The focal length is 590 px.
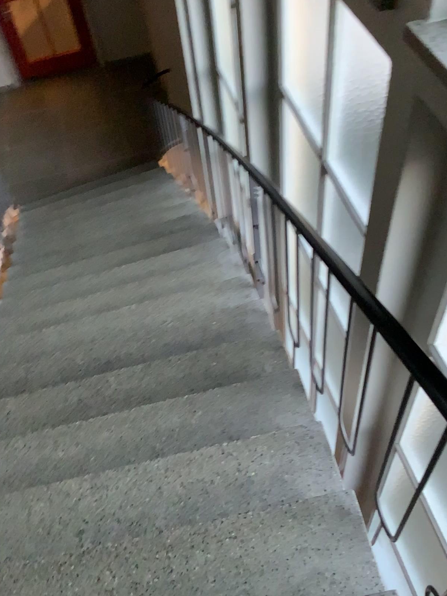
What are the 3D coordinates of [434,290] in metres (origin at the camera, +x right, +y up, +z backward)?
(0.68, 0.03, -1.92)

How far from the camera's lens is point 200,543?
1829mm

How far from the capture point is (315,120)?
2.84 metres

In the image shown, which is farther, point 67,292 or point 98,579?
point 67,292

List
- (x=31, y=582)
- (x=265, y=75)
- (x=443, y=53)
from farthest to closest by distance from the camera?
1. (x=265, y=75)
2. (x=31, y=582)
3. (x=443, y=53)

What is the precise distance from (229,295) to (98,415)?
42.9 inches

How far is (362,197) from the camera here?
2506mm

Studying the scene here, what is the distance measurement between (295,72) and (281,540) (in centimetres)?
219

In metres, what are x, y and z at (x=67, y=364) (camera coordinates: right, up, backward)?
(-0.78, -0.33, -2.96)

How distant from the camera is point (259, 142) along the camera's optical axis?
355cm

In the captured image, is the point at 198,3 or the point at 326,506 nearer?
the point at 326,506

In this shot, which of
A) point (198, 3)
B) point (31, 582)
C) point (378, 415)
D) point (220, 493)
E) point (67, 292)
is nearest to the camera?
point (31, 582)

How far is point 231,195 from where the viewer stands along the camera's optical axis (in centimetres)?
387

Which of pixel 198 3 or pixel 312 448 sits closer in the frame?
pixel 312 448

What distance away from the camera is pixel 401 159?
1.58m

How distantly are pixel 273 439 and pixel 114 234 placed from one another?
9.36ft

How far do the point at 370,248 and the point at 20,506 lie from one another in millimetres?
1509

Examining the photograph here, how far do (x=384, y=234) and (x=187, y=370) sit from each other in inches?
50.2

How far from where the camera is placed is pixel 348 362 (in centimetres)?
185

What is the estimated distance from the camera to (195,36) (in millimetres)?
4609

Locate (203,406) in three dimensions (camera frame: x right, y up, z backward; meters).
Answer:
(-0.08, -0.45, -2.48)

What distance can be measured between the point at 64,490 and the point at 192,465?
468 mm

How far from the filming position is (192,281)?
3.60 meters
